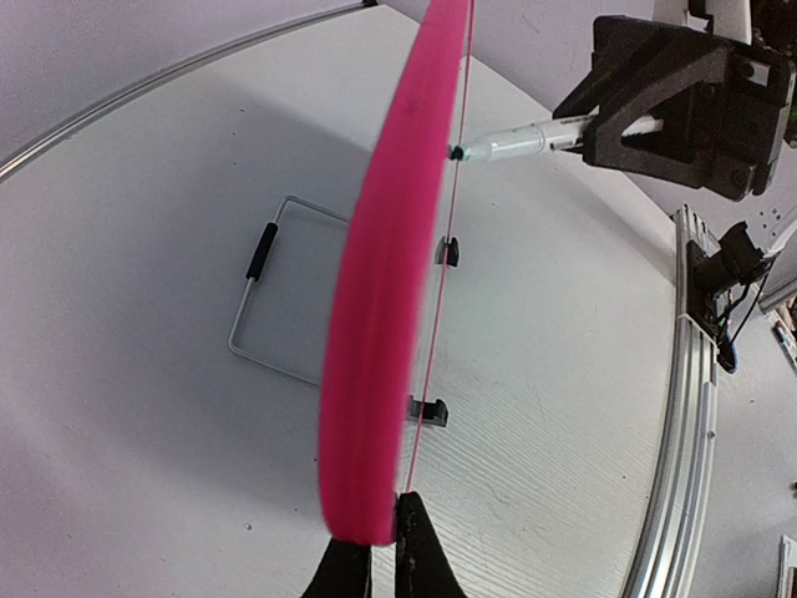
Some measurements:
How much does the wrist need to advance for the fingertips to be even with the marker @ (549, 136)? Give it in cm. 6.7 centimeters ahead.
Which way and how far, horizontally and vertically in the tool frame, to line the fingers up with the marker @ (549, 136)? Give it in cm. The gripper should go 5.0 centimeters to the right and 7.9 centimeters up.
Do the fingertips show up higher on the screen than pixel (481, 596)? Yep.
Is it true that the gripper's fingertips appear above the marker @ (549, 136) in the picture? Nope.
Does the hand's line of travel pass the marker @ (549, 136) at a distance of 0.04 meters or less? nope
